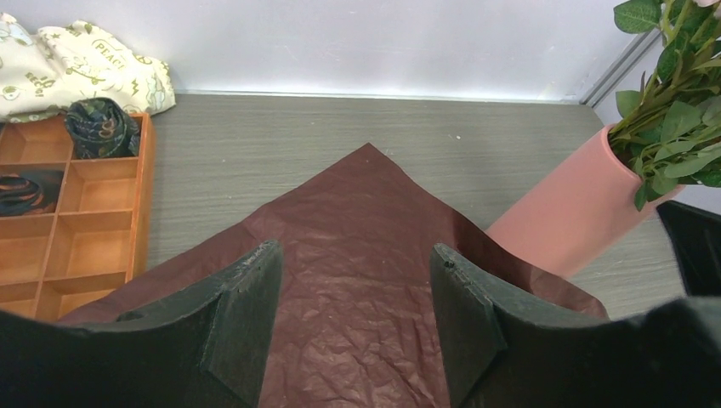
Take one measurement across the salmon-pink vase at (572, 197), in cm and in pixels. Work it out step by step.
True size ≈ 9.7 cm
Opposite edges: (551, 173), (612, 243)
Size in the image = √((612 - 551)² + (243 - 173)²) = 93 px
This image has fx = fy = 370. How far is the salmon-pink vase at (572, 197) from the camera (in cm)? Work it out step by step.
Distance from the camera = focal length × true size / size in the image = 370 × 9.7 / 93 = 38.6 cm
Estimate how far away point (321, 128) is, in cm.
65.9
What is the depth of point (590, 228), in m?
0.37
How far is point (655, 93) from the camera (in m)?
0.33
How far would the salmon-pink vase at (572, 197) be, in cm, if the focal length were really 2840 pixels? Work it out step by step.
Distance from the camera = focal length × true size / size in the image = 2840 × 9.7 / 93 = 296.2 cm
